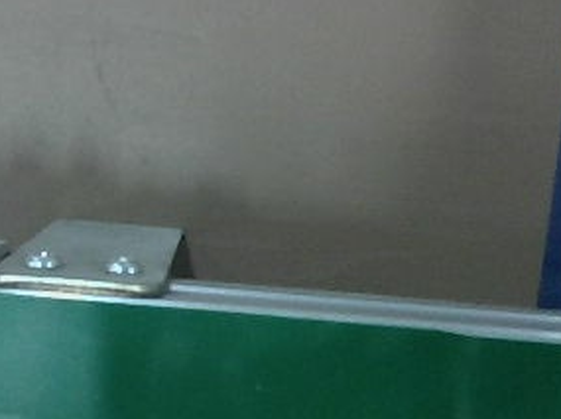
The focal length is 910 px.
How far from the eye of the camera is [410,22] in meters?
0.236

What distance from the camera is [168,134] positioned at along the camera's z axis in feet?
0.777

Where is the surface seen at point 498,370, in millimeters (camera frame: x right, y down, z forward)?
(42, 31, 176)

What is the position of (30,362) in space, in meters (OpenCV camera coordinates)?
(-0.048, 0.030, 0.172)

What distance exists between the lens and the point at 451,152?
0.240m

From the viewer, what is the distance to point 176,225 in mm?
239

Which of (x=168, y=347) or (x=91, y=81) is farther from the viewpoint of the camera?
(x=91, y=81)

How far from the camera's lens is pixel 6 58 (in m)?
0.233

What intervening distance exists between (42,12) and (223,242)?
75 mm

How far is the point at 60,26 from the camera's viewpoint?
23.2 cm

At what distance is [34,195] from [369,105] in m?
0.090

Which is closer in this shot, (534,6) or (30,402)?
(30,402)

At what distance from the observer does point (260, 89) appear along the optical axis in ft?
0.776

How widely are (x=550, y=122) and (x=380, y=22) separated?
0.166 ft

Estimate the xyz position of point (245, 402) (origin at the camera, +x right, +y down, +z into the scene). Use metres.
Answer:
(-0.007, 0.038, 0.175)

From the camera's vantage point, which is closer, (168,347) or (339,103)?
(168,347)

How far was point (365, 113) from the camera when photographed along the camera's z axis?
23.8 cm

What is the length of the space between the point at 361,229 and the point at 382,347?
0.229 ft

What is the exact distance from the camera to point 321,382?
0.575 ft

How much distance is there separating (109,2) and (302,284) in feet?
0.289
